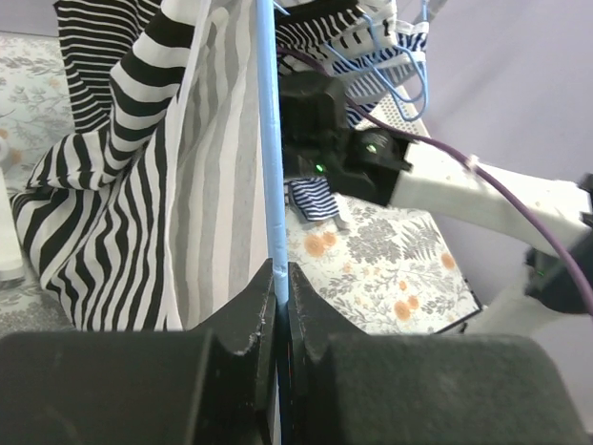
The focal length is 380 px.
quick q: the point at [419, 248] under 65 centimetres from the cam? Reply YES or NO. NO
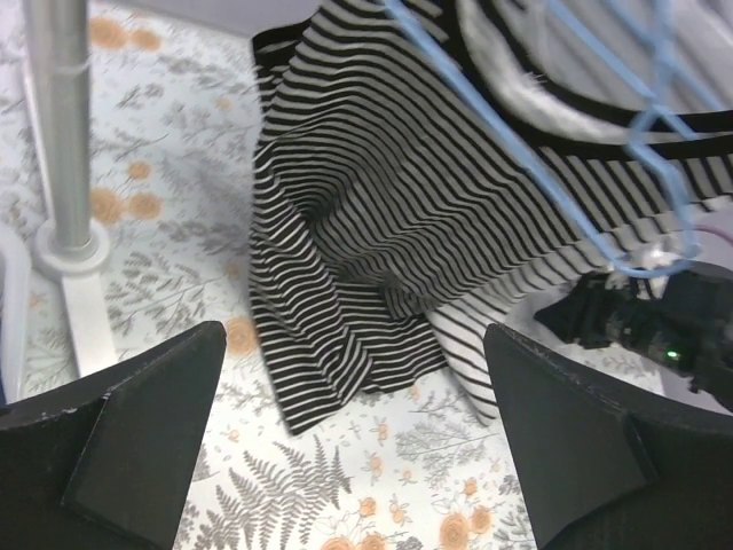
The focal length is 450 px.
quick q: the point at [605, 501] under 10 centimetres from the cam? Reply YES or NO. YES
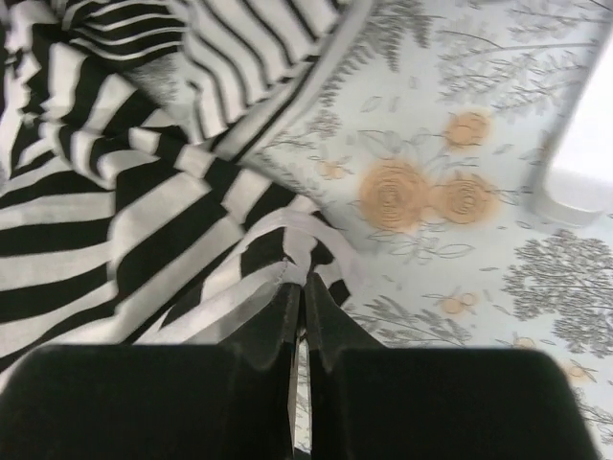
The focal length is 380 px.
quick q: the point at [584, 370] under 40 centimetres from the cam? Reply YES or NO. YES
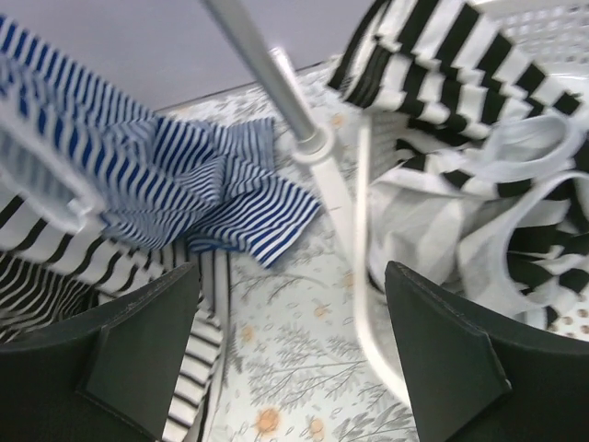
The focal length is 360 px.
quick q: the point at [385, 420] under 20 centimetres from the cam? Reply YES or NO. NO
